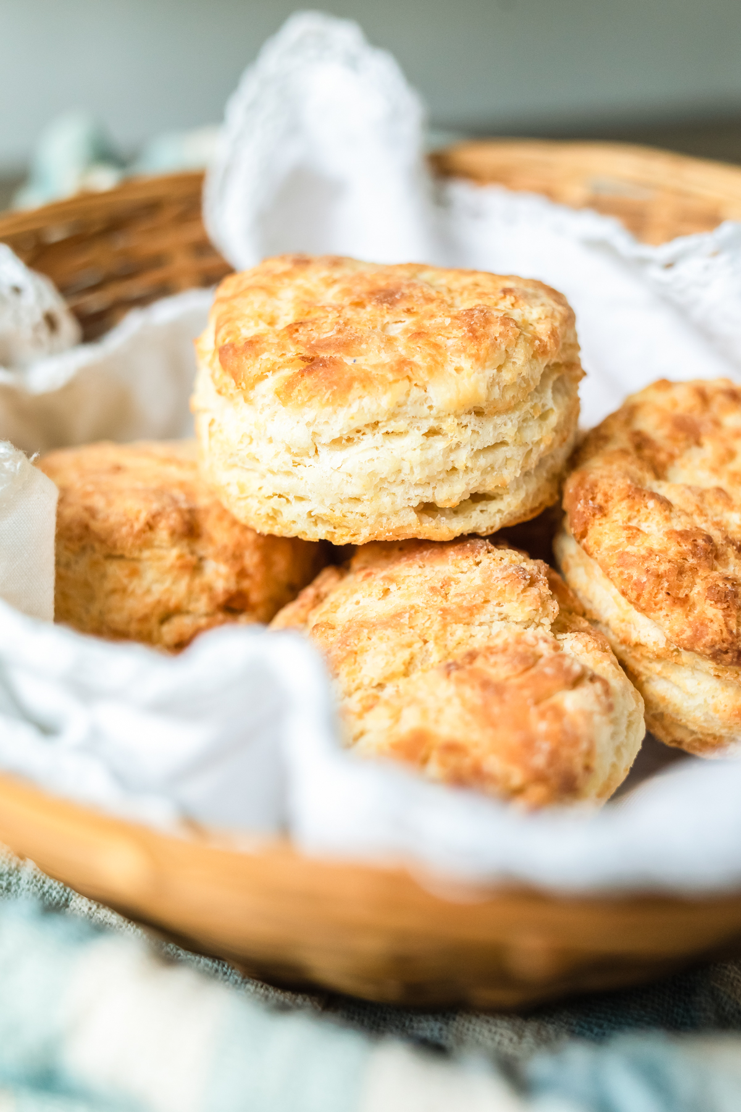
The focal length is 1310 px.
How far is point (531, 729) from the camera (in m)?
0.196
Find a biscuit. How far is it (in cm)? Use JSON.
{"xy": [386, 400], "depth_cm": 21.9}
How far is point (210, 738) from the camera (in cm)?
18.0
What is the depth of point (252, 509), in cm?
23.8
